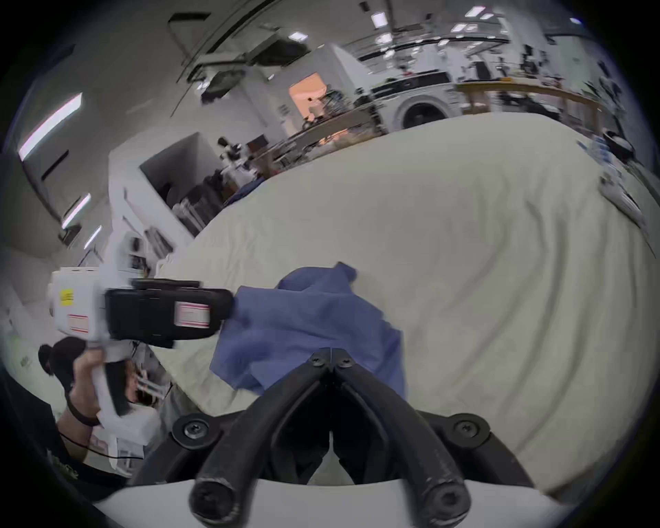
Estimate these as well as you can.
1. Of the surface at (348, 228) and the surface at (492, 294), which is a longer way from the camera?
surface at (348, 228)
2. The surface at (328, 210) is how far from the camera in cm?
44.1
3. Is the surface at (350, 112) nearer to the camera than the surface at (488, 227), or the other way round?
surface at (488, 227)
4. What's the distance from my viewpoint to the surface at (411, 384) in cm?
14.6
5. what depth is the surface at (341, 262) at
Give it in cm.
28.3
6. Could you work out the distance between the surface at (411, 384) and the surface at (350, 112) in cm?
165.6
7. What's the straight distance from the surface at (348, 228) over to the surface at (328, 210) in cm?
11.1
